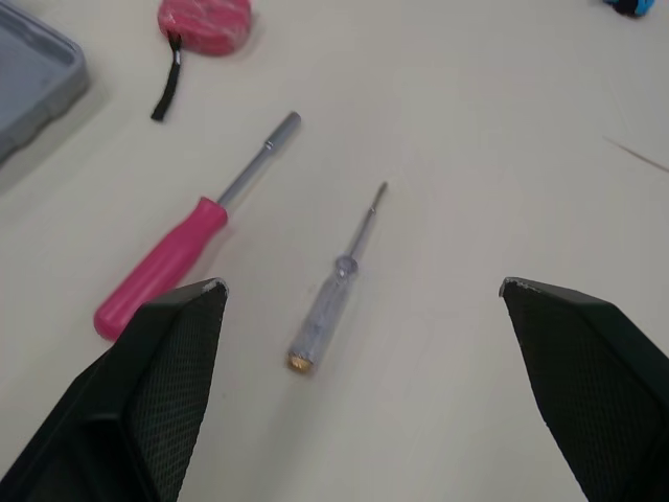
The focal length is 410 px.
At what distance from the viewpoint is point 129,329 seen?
0.068 metres

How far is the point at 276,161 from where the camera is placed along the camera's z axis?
0.276m

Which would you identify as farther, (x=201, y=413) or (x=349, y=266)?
(x=349, y=266)

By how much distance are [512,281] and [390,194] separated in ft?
0.627

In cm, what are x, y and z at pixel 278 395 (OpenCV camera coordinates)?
(-3.0, 7.4, 21.3)

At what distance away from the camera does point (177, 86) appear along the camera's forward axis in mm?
277

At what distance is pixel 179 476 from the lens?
7.1cm

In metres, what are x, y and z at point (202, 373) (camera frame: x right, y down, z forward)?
(-0.028, 0.025, 0.084)

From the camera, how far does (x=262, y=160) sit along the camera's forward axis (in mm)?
265

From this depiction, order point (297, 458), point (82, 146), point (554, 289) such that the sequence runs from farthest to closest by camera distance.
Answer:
point (82, 146) → point (297, 458) → point (554, 289)

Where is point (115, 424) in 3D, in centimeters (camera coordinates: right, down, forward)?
(-3.0, 2.3, 5.5)

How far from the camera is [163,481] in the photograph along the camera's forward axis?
0.065 m

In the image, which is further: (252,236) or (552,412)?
(252,236)

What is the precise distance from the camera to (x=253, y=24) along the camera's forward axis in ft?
1.050

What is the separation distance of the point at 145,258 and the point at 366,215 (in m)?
0.135

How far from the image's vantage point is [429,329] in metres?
0.243

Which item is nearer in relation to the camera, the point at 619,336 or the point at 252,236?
the point at 619,336

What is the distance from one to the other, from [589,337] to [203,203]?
0.672 feet

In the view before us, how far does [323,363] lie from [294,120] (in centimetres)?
16.4

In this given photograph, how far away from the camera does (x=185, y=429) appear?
74 mm

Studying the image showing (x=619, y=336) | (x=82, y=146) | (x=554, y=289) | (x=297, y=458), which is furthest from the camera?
(x=82, y=146)

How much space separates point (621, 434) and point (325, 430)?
0.551 ft

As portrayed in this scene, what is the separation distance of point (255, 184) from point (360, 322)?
110 mm
